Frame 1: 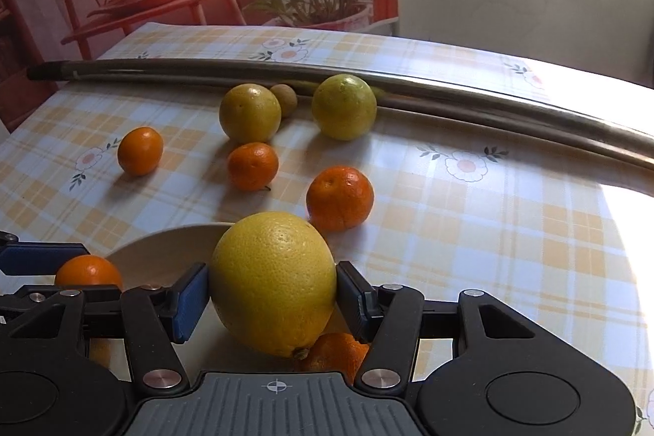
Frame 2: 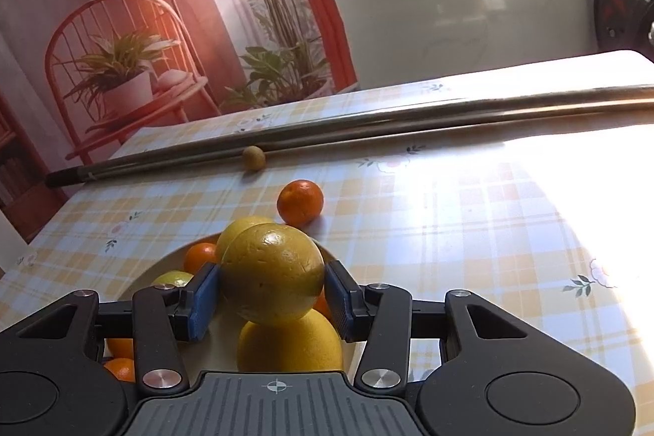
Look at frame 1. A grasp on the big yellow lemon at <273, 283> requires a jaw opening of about 1.7 in.
